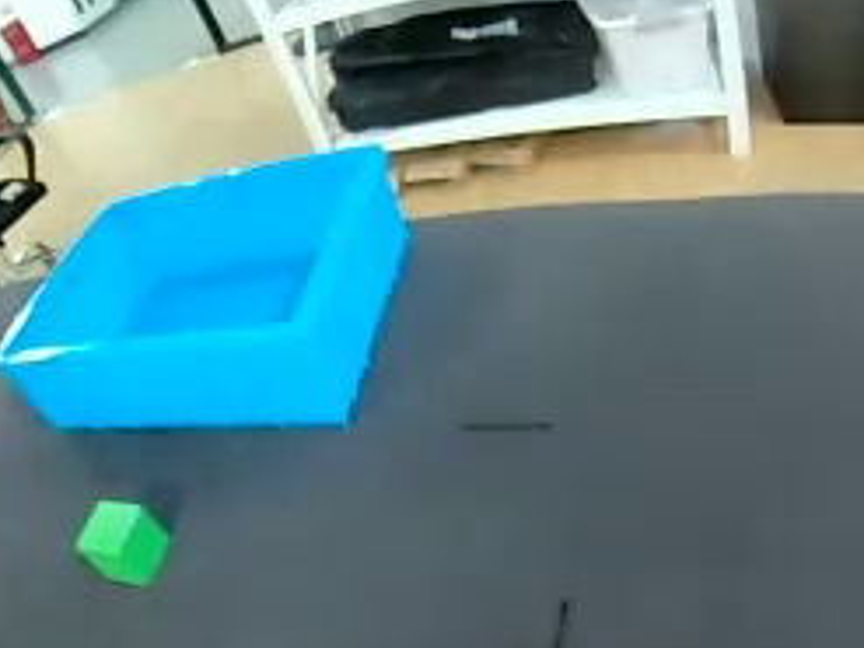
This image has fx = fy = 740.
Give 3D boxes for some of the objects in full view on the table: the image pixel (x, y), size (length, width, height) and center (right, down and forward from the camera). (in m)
1. green cube: [131, 544]; [0.037, 0.034, 0.027]; [-0.152, 0.111, 0.335] m

